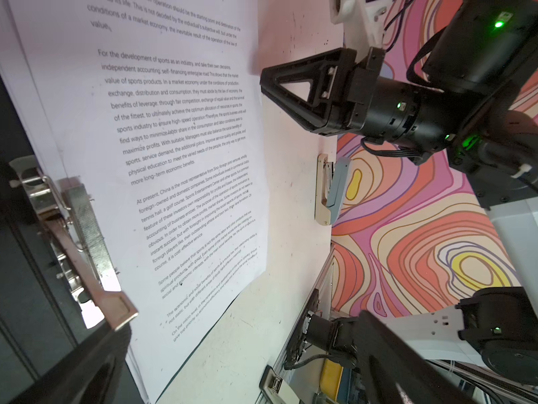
If the files at (158, 146) were pushed sideways toward the image's middle, would it go right or left? right
Scanning this photo from top to bottom, which of the files at (158, 146) or the metal spine clip at (81, 237) do you reach last? the metal spine clip
If I add a logo on one half, which half keeps it off the files at (158, 146), left or right? right
Sliding the metal spine clip at (81, 237) straight sideways out of the frame, which way is the shorter trip, left or right? left
Compared with panning left, does panning the camera right carry more or less chance of the metal spine clip at (81, 237) blocking the middle of the view? less
To crop the files at (158, 146) out of the photo while keeping the metal spine clip at (81, 237), which edge should you trim from: bottom or top? top
